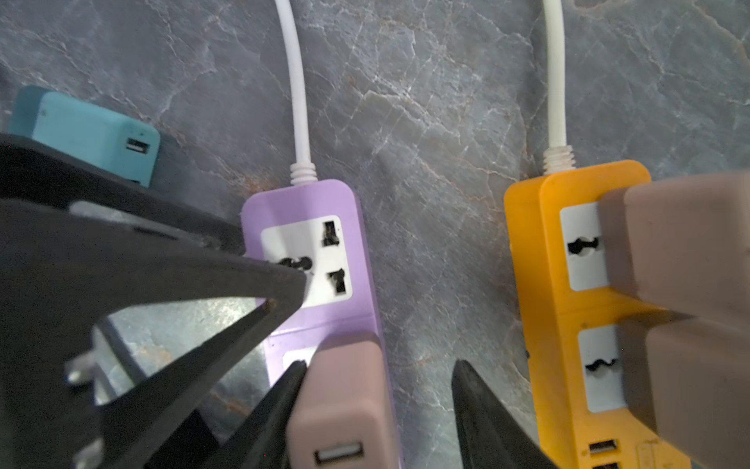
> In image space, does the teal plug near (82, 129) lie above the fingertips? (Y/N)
Y
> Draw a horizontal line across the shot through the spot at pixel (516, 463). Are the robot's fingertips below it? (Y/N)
N
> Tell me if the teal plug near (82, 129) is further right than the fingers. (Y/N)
N
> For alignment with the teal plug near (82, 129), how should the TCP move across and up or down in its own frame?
left by 12.9 centimetres, up by 7.1 centimetres
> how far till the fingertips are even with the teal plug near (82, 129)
6.1 centimetres
